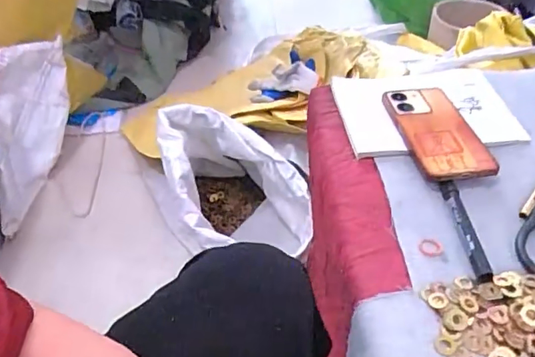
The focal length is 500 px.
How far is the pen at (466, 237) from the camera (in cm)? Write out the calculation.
Edge pixels: (445, 181), (487, 282)
True span across the line of sight ≈ 10.4 cm
Span in pixels = sqrt((487 - 445)^2 + (282 - 181)^2) = 109 px
Depth = focal length * true span / span in pixels = 500 * 10.4 / 109 = 47.7 cm
